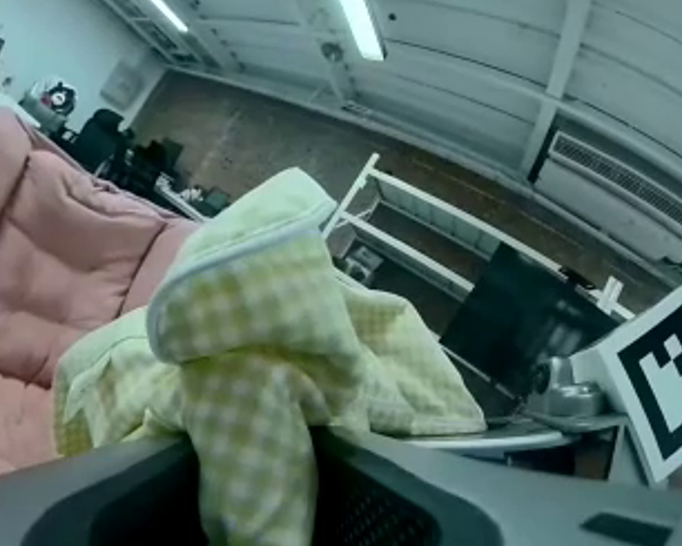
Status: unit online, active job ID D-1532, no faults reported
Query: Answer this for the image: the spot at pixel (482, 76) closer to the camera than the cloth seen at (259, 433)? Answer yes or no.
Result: No
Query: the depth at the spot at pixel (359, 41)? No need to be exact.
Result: 7 ft
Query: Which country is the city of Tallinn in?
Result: Estonia
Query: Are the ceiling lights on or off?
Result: On
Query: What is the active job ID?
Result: D-1532
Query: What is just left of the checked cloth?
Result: A pink padded seat
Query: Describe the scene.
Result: A yellow and white checked cloth is bunched up in front of the camera, partly hanging into a dark opening. A pink padded seat is on the left, and a white metal rack, a dark screen and a black-and-white marker are on the right. The room looks like a workshop, with a white ceiling and bright strip lights.
